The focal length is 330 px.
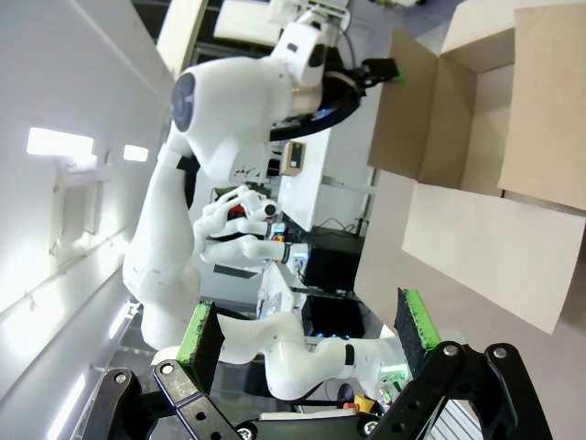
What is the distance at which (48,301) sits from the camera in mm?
1860

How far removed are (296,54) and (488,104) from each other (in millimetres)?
372

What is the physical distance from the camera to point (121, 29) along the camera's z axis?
224.8 centimetres

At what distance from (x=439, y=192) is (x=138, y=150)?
352.3 centimetres

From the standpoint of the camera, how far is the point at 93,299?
8.829 feet

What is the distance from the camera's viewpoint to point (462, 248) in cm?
41.4

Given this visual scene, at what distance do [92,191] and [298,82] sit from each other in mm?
2658

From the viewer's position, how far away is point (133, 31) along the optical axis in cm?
246.6

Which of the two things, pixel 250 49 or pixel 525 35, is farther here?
pixel 250 49

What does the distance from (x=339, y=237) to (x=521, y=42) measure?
1921 millimetres

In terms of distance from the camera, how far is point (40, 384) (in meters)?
1.722

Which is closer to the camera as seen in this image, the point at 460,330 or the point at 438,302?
the point at 460,330

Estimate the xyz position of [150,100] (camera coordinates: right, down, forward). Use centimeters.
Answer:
(-162.0, -143.9, 336.2)

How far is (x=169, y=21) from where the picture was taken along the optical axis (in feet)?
12.209

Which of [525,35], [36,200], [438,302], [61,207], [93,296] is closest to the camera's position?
[525,35]

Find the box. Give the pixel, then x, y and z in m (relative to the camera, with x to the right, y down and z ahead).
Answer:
(476, 120), at (0.340, -0.199, 0.535)

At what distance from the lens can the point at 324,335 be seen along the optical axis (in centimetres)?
219.4

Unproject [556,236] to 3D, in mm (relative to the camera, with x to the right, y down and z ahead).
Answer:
(267, 10, 266)
